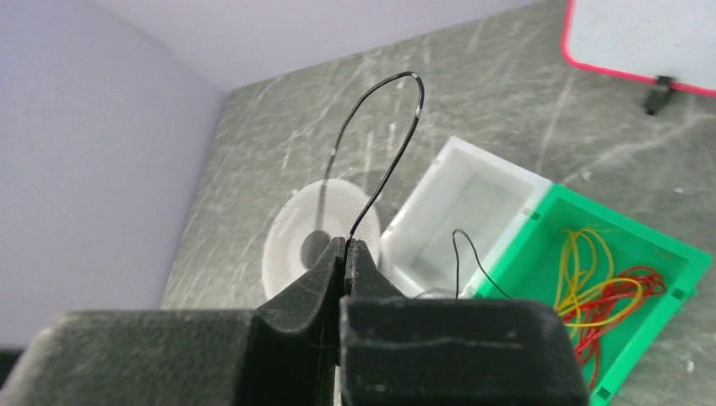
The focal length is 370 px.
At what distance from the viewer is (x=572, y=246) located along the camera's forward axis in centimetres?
36.7

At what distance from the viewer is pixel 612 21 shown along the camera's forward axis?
359mm

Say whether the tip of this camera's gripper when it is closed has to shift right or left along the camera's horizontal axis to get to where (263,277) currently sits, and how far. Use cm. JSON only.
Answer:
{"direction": "left", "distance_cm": 13.7}

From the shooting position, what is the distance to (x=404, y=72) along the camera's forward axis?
0.587 m

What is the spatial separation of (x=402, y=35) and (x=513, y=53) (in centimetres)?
20.0

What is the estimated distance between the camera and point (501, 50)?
498mm

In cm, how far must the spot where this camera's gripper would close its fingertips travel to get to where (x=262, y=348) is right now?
11.1

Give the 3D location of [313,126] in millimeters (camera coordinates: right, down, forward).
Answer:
(-93, -137, 671)

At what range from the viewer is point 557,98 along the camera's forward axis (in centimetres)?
43.3

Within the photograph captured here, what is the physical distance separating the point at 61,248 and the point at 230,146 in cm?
36.0

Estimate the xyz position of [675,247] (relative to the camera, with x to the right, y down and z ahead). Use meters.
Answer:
(0.228, 0.034, 0.266)

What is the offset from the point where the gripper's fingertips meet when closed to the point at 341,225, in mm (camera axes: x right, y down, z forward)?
(-24, 12, 320)

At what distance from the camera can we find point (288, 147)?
69.5 centimetres

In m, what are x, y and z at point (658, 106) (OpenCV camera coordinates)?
(0.289, -0.093, 0.357)

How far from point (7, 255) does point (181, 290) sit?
0.900 feet

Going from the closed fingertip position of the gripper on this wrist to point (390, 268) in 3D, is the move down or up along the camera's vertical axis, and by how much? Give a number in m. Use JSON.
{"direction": "down", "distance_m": 0.061}

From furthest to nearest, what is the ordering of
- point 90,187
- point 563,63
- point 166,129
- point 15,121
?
point 166,129 > point 90,187 > point 15,121 > point 563,63

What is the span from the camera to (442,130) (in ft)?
1.673

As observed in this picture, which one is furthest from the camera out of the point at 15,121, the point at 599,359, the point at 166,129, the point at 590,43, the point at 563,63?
the point at 166,129

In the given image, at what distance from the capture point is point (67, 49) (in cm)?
66.1

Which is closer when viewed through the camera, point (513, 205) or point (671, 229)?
point (671, 229)

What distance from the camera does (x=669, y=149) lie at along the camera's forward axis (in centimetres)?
35.4

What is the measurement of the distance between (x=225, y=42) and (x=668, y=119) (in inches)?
28.96

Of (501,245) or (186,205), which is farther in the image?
(186,205)

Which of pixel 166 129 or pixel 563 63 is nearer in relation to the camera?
pixel 563 63

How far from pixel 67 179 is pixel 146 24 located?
345mm

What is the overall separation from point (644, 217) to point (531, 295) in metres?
0.129
